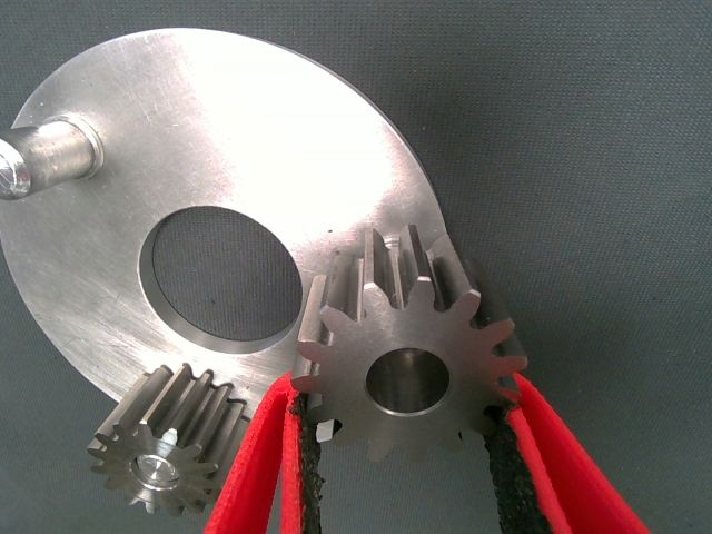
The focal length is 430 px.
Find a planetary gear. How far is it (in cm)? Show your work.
Position in the image: (404, 362)
Edge pixels: (333, 263), (461, 435)
Span in the image = sqrt((461 - 333)^2 + (435 - 263)^2) = 214 px
Real span: about 4.2 cm
Distance = focal length * real span / span in the image = 430 * 4.2 / 214 = 8.4 cm
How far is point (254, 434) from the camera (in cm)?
7.2
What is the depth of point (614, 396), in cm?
14.3
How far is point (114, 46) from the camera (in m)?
0.10
